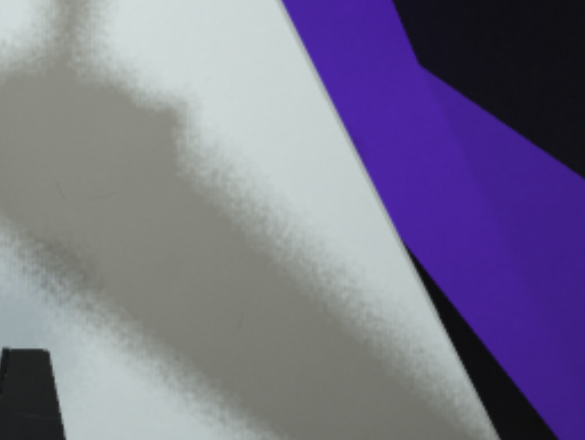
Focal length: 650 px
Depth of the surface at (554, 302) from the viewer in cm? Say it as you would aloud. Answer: one hundred sixty-six centimetres
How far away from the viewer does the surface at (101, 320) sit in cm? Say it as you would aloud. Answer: twenty-seven centimetres
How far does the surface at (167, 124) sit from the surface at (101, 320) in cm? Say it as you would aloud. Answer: nine centimetres
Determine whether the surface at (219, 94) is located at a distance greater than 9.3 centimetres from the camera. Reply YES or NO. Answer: YES
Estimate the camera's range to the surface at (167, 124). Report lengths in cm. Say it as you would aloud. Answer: twenty-three centimetres
